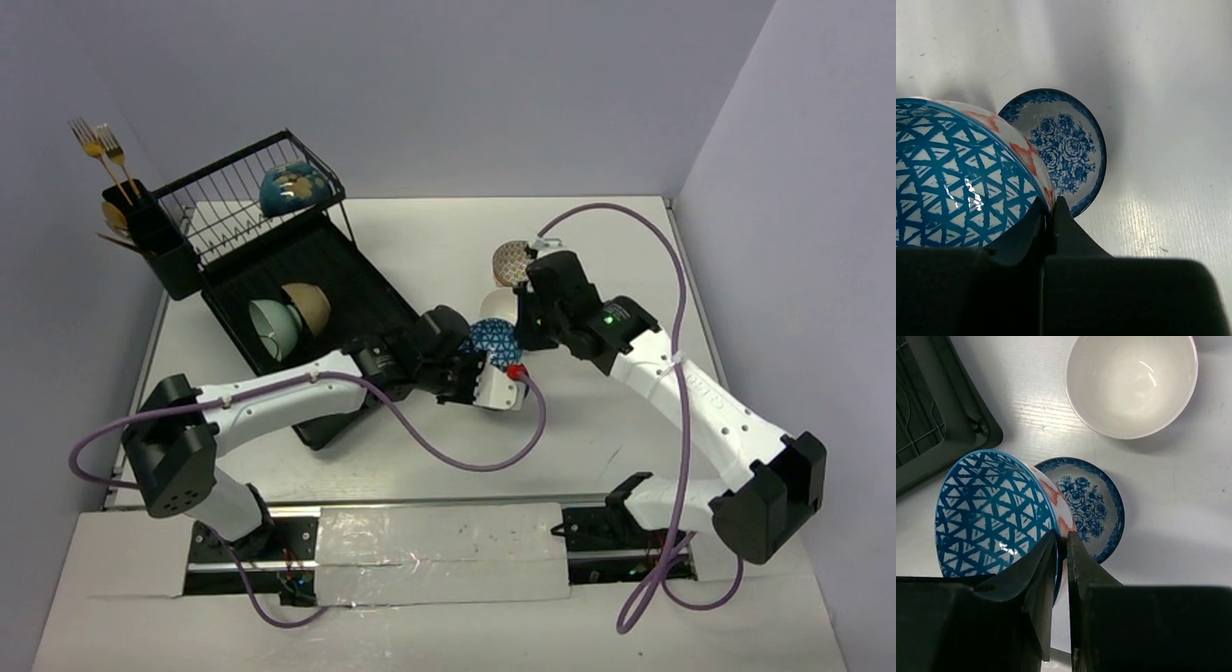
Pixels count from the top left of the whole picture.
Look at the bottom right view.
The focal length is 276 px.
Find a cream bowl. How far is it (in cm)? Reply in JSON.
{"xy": [1131, 381], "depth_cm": 29.2}
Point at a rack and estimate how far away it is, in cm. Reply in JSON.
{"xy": [969, 406], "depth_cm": 28.4}
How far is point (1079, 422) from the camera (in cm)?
31.7
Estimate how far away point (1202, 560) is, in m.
0.312
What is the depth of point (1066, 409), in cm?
31.8
